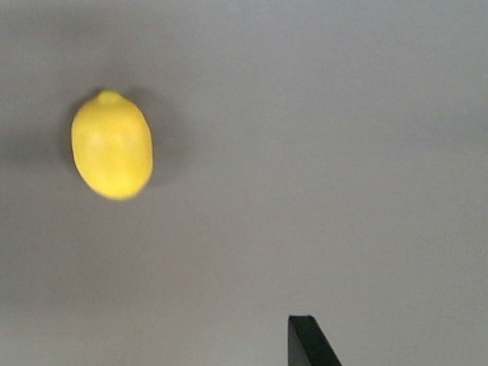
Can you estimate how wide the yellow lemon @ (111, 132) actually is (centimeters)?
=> About 6.2 centimeters, judging by the image.
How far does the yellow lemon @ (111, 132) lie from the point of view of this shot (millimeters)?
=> It's 392 millimeters away.
